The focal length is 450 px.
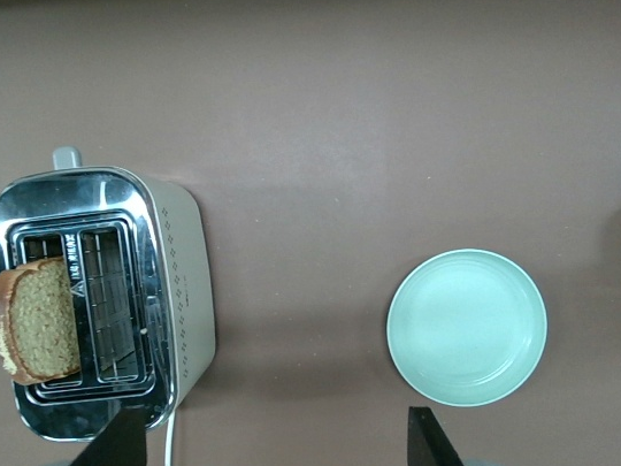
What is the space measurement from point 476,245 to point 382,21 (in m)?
0.308

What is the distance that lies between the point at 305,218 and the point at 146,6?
33.7 centimetres

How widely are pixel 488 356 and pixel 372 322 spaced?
154 mm

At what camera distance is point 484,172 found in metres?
0.570

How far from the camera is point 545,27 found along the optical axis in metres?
0.566

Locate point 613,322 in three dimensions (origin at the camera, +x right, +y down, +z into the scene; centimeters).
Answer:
(39.1, 11.6, 57.1)

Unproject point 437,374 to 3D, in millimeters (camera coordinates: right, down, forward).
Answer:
(163, 182, 566)

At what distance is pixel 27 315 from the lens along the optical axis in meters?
0.365

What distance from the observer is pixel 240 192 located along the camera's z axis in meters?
0.573

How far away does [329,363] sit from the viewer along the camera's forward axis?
0.575m

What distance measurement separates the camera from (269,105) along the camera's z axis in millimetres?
571

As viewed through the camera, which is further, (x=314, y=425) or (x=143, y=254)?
(x=314, y=425)

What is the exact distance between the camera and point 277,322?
1.886 ft

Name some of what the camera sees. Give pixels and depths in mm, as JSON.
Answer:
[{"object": "toaster", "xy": [108, 300], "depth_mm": 433}, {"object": "green plate", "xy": [467, 327], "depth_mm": 566}]

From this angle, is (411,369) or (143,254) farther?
(411,369)

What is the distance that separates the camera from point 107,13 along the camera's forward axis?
0.571m

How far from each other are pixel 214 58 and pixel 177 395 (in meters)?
0.407
